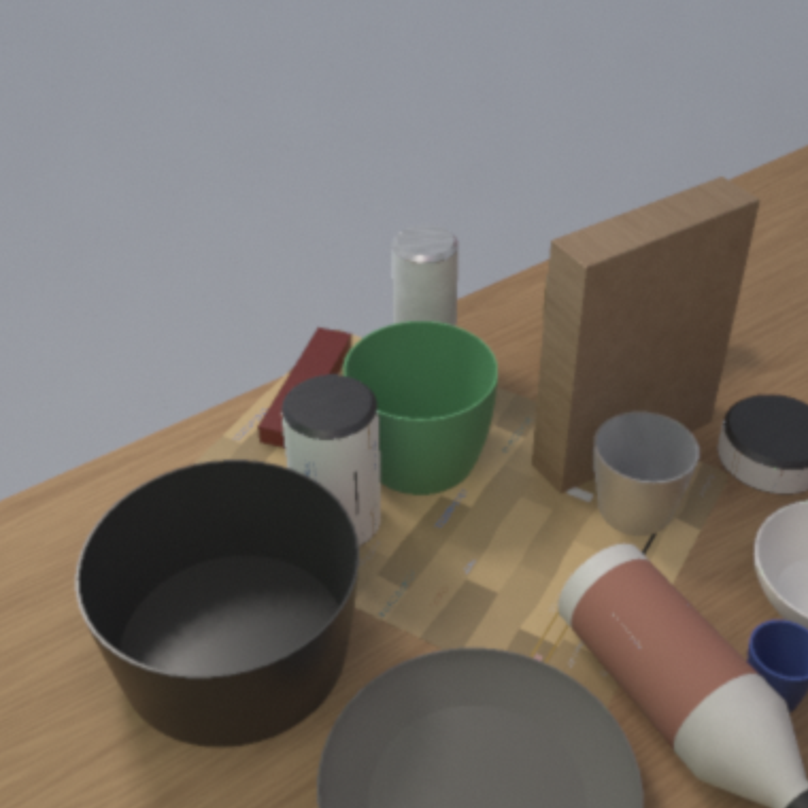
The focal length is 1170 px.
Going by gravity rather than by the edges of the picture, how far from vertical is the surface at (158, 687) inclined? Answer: 6°
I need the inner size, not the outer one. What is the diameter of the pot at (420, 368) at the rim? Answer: 0.113 meters
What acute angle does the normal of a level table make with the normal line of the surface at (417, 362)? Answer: 84°
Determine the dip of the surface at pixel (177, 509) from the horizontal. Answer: 83°
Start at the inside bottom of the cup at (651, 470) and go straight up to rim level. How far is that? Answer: 0.064 meters
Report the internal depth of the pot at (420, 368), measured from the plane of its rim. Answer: 0.088 meters
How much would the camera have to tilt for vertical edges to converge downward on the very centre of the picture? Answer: 48°
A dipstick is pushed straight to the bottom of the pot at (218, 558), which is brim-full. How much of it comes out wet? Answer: 0.086 meters
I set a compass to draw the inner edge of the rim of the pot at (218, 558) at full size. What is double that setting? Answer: 0.175 meters
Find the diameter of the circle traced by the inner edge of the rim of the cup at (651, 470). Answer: 0.071 meters
